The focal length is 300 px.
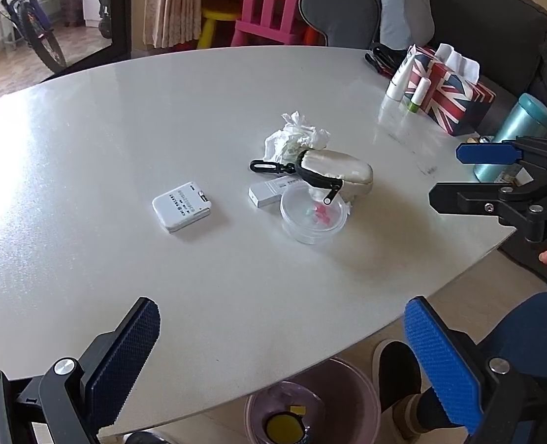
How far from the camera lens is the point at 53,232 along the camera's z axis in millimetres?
232

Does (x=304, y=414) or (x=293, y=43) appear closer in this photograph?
(x=304, y=414)

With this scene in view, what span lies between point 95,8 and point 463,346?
2.447 meters

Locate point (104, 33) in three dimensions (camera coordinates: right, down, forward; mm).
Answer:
(-1100, -1207, 1445)

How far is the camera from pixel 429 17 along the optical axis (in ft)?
2.541

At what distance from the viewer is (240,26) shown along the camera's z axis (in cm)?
110.7

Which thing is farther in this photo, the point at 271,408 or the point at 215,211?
the point at 271,408

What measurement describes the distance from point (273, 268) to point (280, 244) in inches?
0.96

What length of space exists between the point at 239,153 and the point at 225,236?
11.1 centimetres

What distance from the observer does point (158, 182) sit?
0.943 ft

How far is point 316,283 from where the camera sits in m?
0.249

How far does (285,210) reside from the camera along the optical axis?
0.871 ft

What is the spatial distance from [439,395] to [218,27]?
5.376ft

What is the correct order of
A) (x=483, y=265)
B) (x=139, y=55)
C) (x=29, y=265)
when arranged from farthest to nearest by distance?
(x=139, y=55), (x=483, y=265), (x=29, y=265)

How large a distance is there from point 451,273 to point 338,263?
13.0 cm

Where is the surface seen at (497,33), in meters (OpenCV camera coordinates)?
(0.881, -0.748, 0.774)

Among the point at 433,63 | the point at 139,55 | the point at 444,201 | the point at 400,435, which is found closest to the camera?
the point at 444,201

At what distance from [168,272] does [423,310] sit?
19.6 cm

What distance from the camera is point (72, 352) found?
0.177m

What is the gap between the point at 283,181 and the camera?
0.302 meters

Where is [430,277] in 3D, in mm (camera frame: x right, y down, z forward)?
(156, 56, 269)

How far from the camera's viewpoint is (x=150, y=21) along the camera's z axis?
111.2 centimetres

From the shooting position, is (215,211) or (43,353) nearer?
(43,353)
